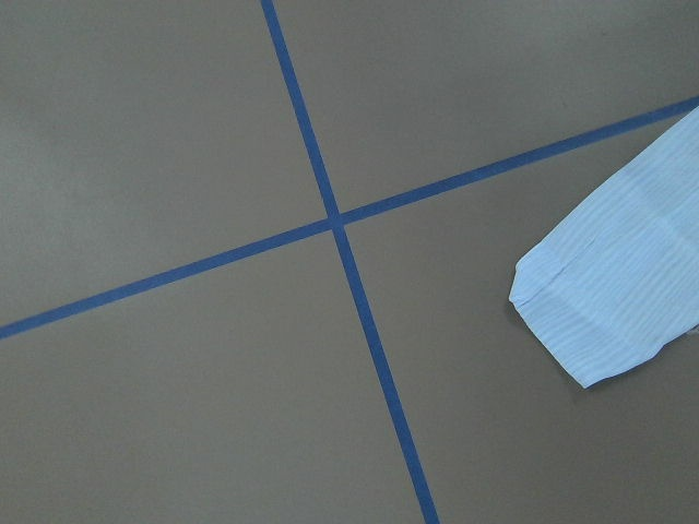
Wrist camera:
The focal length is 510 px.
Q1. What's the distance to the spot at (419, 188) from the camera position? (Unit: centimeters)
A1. 40.9

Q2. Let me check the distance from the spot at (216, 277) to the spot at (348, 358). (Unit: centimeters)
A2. 12.4

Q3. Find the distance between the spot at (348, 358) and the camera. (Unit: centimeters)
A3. 39.1

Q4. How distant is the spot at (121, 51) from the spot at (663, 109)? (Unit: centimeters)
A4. 45.9

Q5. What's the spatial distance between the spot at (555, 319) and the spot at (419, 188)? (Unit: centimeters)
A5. 14.5

